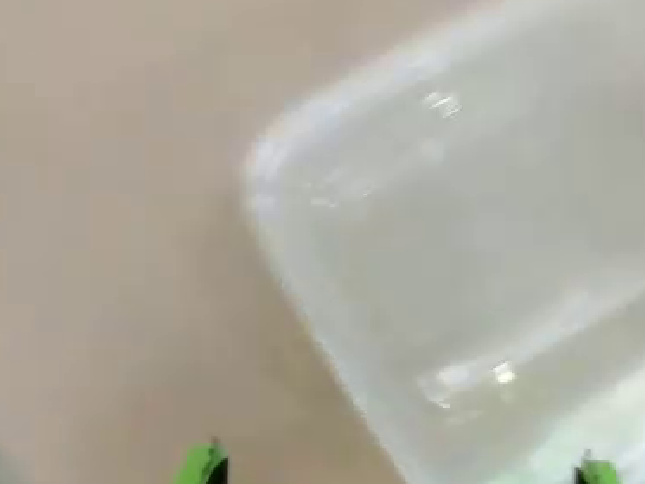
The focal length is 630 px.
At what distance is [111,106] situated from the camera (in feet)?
1.172

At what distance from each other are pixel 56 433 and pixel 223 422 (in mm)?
105

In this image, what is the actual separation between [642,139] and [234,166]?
29.8 centimetres

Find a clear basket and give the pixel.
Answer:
(555, 218)

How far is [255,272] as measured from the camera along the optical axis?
37.4 centimetres

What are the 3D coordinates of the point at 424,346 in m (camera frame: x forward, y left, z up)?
(0.392, -0.065, -0.066)

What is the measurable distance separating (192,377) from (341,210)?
0.136 metres

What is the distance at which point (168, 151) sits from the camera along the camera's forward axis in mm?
364

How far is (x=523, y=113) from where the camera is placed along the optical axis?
1.334ft

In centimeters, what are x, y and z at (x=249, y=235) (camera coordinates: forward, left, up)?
(37.3, 4.3, 0.4)

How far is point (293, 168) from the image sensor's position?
14.88 inches

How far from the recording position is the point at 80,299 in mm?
352

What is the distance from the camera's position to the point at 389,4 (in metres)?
0.391

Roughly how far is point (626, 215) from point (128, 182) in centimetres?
34.3

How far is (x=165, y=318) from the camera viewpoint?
0.363 m
